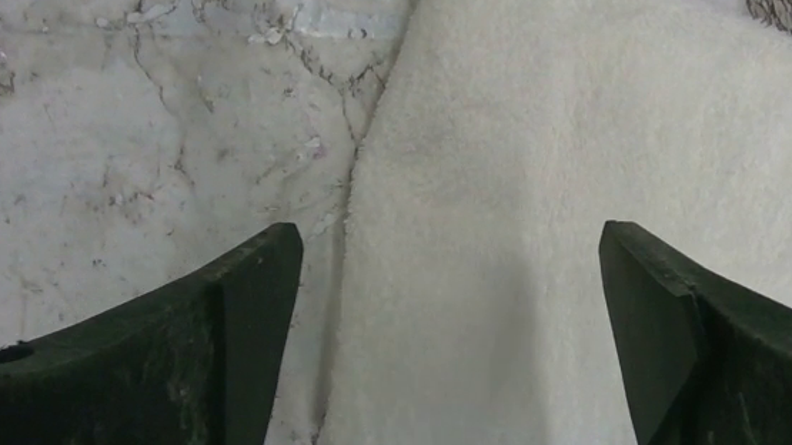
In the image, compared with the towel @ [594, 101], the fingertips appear lower.
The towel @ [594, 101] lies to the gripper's right.
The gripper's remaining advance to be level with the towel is 5.8 centimetres.
